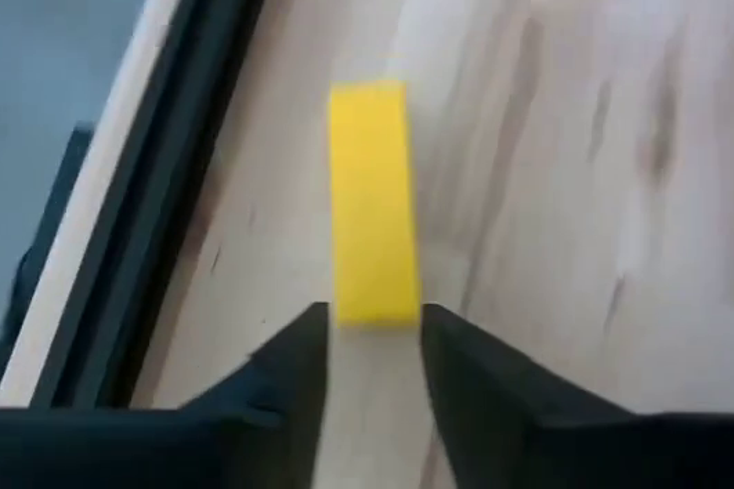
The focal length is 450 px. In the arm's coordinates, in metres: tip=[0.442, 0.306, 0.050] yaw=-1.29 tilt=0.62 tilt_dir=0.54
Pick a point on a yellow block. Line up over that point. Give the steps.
Yellow block: pixel (373, 199)
Going straight down, the gripper lands at: (377, 323)
Offset right in the picture ≈ 0.001 m
Offset up in the picture ≈ 0.027 m
Picture right, in the arm's axes = (cos(yaw), sin(yaw)) = (cos(-1.29), sin(-1.29)) = (0.277, -0.961)
Picture up, in the arm's axes = (-sin(yaw), cos(yaw)) = (0.961, 0.277)
Move = offset right · picture right + offset up · picture up = 0.001 · (0.277, -0.961) + 0.027 · (0.961, 0.277) = (0.026, 0.007) m
Target = tip + move = (0.442, 0.306) + (0.026, 0.007) = (0.468, 0.313) m
Length of the move = √(0.026² + 0.007²) = 0.027 m
Lined up before moving (within 0.02 m)? 0.027 ≥ 0.02, so no
